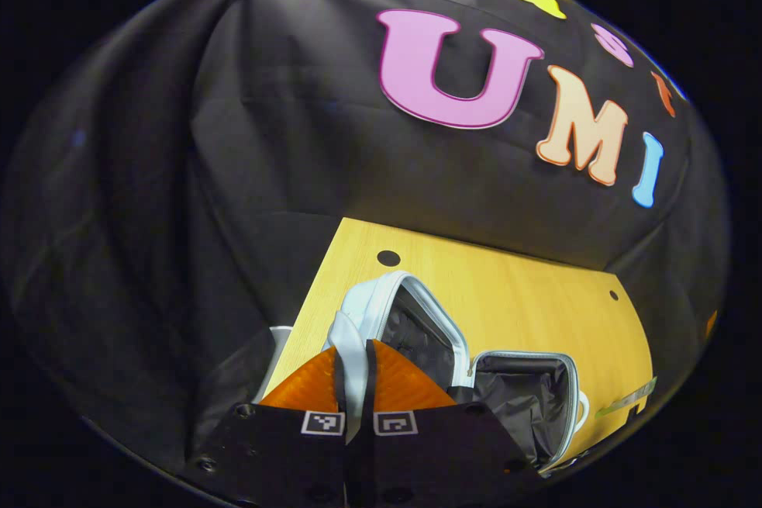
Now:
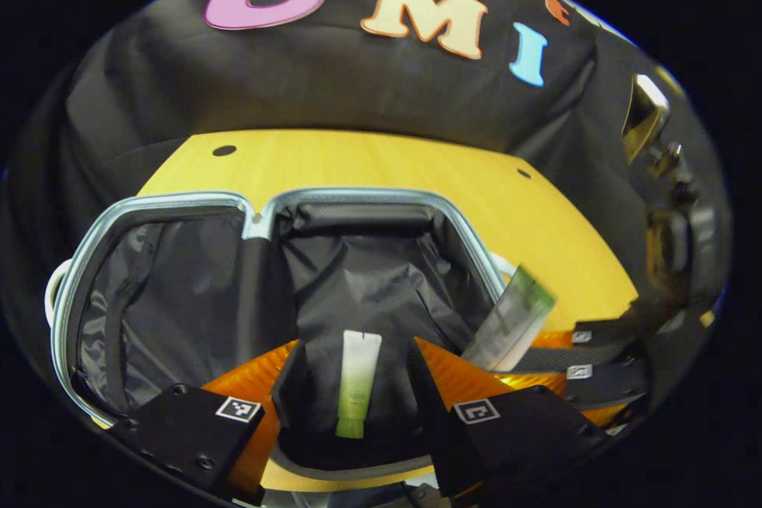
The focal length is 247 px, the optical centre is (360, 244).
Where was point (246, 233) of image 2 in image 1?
[458, 380]
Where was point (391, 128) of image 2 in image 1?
[525, 248]
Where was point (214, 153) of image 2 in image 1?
[379, 256]
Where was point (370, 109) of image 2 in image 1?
[516, 232]
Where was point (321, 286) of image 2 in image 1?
hidden
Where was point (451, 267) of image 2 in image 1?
[554, 397]
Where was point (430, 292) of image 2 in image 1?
[537, 410]
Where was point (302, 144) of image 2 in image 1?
[458, 261]
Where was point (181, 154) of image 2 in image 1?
[343, 245]
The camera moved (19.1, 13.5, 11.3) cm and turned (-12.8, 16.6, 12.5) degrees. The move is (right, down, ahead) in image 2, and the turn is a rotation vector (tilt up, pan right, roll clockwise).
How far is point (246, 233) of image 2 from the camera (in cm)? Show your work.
In image 1: (458, 380)
Lens distortion: too large to triangulate
Depth: about 22.4 cm
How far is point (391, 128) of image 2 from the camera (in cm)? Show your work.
In image 1: (525, 248)
Lens distortion: too large to triangulate
Depth: about 60.5 cm
